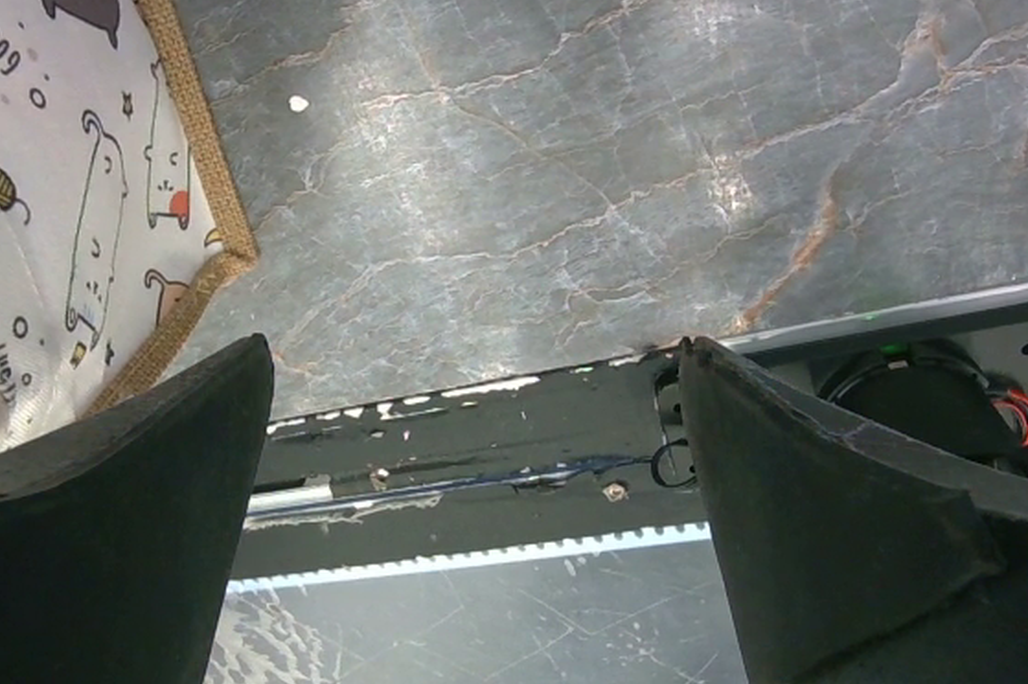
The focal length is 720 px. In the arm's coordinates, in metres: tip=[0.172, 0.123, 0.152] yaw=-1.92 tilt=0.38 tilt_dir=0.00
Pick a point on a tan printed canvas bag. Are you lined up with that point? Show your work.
Tan printed canvas bag: pixel (4, 113)
Where the gripper would land: (526, 133)
Offset right in the picture ~ -0.127 m
Offset up in the picture ~ 0.035 m
Picture right, in the arm's axes = (cos(yaw), sin(yaw)) = (cos(-1.92), sin(-1.92)) = (-0.342, -0.940)
Picture up, in the arm's axes = (-sin(yaw), cos(yaw)) = (0.940, -0.342)
Move = offset right * picture right + offset up * picture up = -0.127 * (-0.342, -0.940) + 0.035 * (0.940, -0.342) = (0.076, 0.107) m
Target = tip + move = (0.172, 0.123) + (0.076, 0.107) = (0.248, 0.230) m
Length of the move = sqrt(0.076**2 + 0.107**2) = 0.131 m
Lined up (within 0.02 m)? 0.131 >= 0.02, so no
